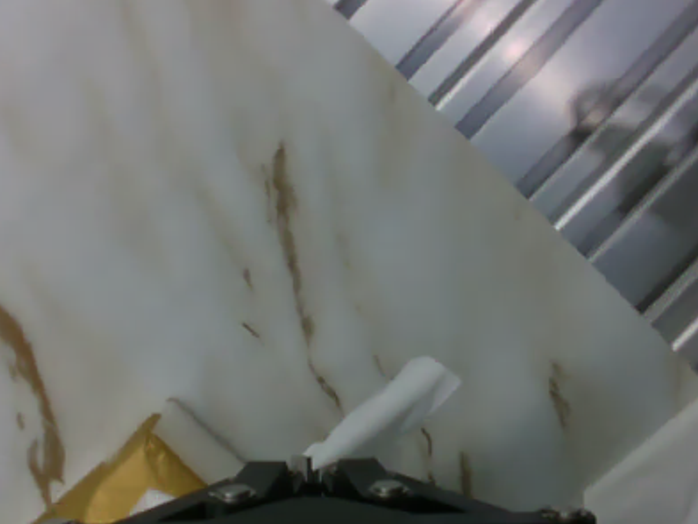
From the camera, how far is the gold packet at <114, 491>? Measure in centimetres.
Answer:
The depth is 32.8 cm.
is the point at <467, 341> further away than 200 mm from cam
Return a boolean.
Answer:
true
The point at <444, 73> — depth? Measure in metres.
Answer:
Looks like 0.370 m.
